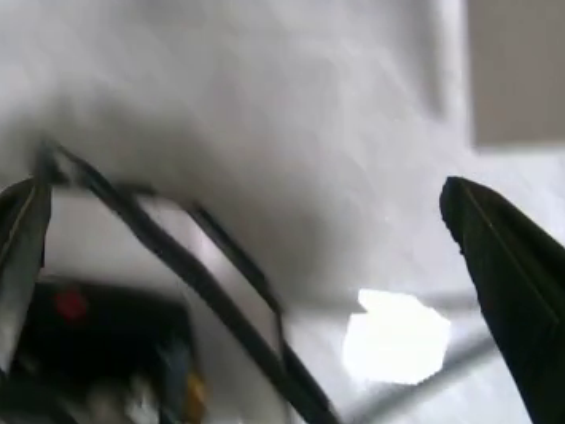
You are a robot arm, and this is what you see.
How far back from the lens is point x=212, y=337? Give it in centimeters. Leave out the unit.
58.1
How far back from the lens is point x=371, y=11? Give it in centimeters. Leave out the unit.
73.5
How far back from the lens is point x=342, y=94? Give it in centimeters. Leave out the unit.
74.2
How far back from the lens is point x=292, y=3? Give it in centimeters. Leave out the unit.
74.0
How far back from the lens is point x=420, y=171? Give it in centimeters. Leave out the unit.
76.5
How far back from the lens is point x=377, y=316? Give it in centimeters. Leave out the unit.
79.5
